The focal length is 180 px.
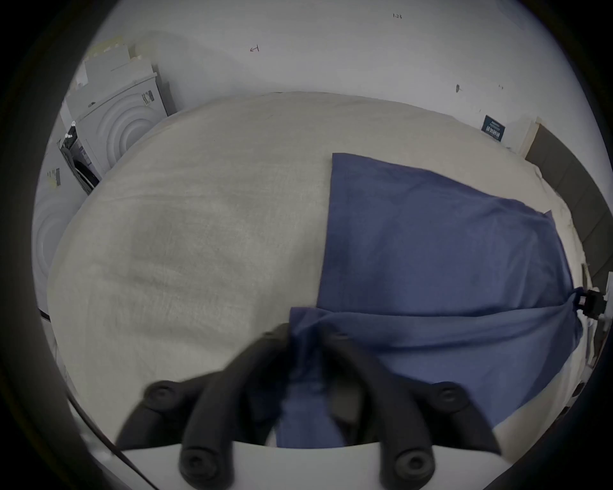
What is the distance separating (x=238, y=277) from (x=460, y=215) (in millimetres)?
261

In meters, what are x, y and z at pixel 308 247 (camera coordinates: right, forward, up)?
(0.002, 0.157, -0.001)

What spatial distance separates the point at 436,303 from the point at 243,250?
0.176 meters

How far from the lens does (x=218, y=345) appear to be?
0.372 feet

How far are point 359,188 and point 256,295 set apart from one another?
0.513ft

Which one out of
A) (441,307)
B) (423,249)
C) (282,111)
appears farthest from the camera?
(282,111)

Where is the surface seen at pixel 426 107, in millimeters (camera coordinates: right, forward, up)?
(576, 573, 664)

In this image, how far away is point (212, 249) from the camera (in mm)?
158

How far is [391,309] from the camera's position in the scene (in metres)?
0.123

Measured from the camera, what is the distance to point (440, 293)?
12.7 centimetres

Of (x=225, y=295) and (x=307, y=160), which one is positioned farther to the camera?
(x=307, y=160)

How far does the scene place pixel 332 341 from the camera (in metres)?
0.085

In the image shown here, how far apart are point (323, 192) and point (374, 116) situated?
0.348 meters

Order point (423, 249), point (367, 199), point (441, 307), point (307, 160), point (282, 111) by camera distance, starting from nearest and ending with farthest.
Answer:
point (441, 307) → point (423, 249) → point (367, 199) → point (307, 160) → point (282, 111)

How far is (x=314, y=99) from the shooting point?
0.468 meters

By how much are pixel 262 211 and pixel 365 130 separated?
0.272 metres

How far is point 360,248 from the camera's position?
0.153 meters

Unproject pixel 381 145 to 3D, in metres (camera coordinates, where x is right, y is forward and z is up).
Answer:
(0.124, 0.256, 0.167)

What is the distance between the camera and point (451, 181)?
0.202 metres

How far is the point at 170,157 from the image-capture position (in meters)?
0.286

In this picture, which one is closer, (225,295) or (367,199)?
(225,295)

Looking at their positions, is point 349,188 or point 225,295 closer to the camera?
point 225,295

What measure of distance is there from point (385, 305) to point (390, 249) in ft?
0.174
